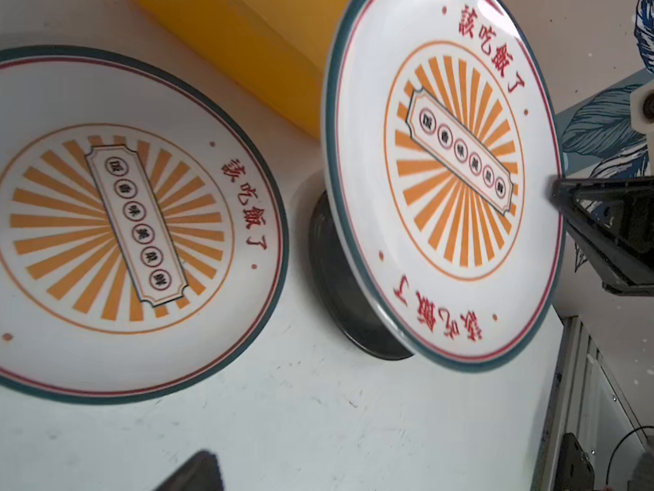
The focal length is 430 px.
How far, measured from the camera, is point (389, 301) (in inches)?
6.13

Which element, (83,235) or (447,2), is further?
(83,235)

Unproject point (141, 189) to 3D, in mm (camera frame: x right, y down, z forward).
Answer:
(-101, -31, 276)

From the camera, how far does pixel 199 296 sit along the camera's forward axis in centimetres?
27.7

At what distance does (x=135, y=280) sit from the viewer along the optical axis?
26.1 cm

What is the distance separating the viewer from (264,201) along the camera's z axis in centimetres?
31.3

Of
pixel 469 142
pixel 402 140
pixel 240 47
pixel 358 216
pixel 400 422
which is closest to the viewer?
pixel 358 216

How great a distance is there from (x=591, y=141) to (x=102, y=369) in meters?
0.572

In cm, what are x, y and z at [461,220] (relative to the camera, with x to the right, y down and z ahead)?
(6.5, -1.1, 19.6)

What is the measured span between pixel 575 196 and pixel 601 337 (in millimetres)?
544

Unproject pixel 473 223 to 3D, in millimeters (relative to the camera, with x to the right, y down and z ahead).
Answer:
(74, -10, 202)

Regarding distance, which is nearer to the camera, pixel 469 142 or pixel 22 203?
pixel 469 142

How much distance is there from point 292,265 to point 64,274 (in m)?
0.131

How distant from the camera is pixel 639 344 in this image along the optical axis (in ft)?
1.984

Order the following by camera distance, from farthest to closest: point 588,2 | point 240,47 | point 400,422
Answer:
1. point 588,2
2. point 400,422
3. point 240,47

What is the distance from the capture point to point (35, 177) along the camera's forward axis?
249mm

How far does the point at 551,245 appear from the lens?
0.775 feet

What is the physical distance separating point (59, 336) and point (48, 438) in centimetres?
4.1

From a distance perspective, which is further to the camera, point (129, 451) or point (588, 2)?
point (588, 2)

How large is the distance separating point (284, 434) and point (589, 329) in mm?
590

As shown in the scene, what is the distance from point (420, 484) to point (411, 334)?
0.234 meters

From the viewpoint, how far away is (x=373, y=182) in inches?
6.44

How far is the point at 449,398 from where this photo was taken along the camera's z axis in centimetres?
38.9
